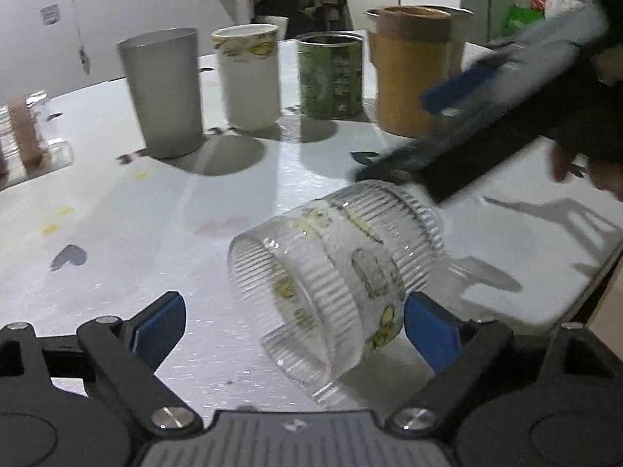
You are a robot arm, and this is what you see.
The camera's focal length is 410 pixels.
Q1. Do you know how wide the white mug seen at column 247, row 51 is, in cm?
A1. 5.6cm

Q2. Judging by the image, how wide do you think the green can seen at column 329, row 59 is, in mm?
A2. 66mm

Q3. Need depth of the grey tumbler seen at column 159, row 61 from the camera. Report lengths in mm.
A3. 319mm

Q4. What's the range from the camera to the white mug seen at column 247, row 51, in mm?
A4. 355mm

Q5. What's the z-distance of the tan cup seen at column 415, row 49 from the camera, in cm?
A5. 33.5cm

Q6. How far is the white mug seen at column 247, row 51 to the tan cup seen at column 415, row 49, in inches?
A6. 6.0in

